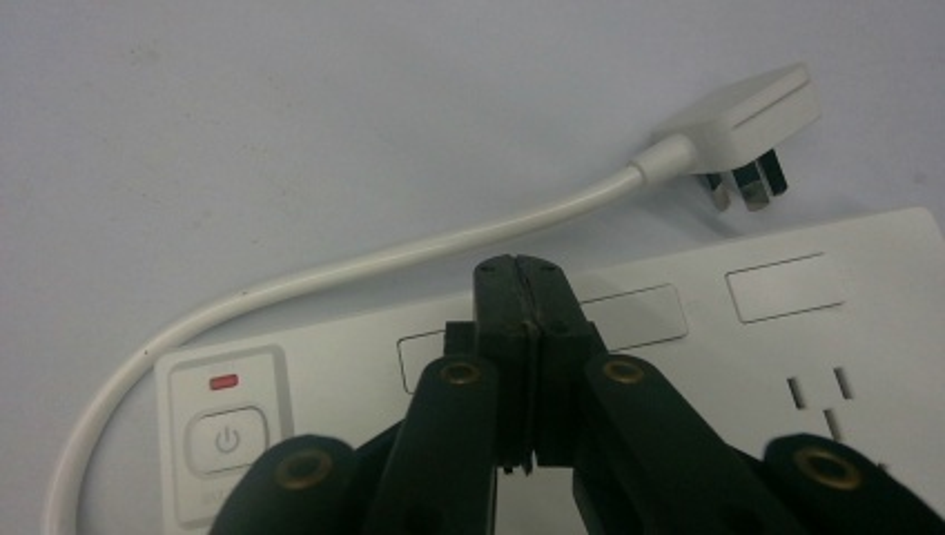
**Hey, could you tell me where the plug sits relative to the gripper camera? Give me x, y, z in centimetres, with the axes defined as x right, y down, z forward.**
(7.3, -4.0, 12.4)

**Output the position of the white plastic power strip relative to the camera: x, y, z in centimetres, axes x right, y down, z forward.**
(8.0, 1.4, 12.3)

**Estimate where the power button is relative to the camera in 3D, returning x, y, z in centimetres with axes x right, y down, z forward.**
(-5.9, 4.2, 11.6)

